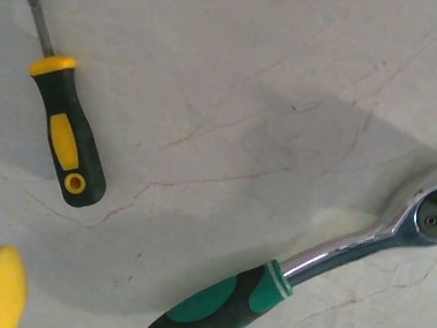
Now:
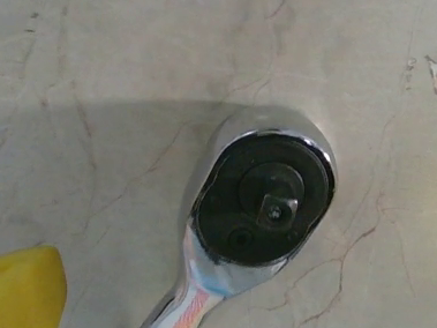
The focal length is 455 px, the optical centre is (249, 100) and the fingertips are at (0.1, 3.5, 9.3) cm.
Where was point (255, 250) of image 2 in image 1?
[433, 229]
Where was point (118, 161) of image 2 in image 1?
[367, 151]
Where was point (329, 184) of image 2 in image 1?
out of view
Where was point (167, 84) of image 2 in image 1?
[419, 130]
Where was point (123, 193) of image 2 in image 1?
[357, 169]
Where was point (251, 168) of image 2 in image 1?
out of view
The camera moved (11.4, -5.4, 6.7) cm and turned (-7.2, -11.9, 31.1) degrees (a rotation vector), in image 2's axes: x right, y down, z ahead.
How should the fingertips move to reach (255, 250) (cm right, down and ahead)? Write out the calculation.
Same point in image 1: (433, 229)
Lens distortion: small
With the camera's turn undone = (433, 229) rotated by (7.2, 11.9, -31.1) degrees = (578, 32)
Disparity in x = 578 − 255 = 323 px
Pixels from centre = 578 − 249 = 329 px
Depth = (focal length × move right − pixels from centre × move ahead) / disparity = (455 × 11.4 − 329 × 6.7) / 323 = (5187 − 2204.3) / 323 = 2982.7 / 323 = 9.2 cm
Right of the camera = (x − centre x) × depth / focal length = (255 − 249) × 9.2 / 455 = 0.1 cm
Down from the camera = (y − centre y) × depth / focal length = (250 − 100) × 9.2 / 455 = 3.0 cm
From the fingertips = (right, down, depth) − fingertips = (0.1, 3.0, 9.2) − (0.1, 3.5, 9.3) = (0.0, -0.5, -0.1) cm
Is that point where the fingertips would close? yes
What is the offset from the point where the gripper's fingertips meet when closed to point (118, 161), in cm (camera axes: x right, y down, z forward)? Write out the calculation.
Same point in image 1: (367, 151)
Lens distortion: small
With the camera's turn undone = (367, 151) rotated by (7.2, 11.9, -31.1) degrees = (466, -3)
Disparity in x = 466 − 118 = 348 px
Pixels from centre = 466 − 249 = 217 px
Depth = (focal length × move right − pixels from centre × move ahead) / disparity = (455 × 11.4 − 217 × 6.7) / 348 = (5187 − 1453.9) / 348 = 3733.1 / 348 = 10.7 cm
Right of the camera = (x − centre x) × depth / focal length = (118 − 249) × 10.7 / 455 = -3.1 cm
Down from the camera = (y − centre y) × depth / focal length = (161 − 100) × 10.7 / 455 = 1.4 cm
From the fingertips = (right, down, depth) − fingertips = (-3.1, 1.4, 10.7) − (0.1, 3.5, 9.3) = (-3.2, -2.1, 1.4) cm
Is that point where the fingertips would close? no
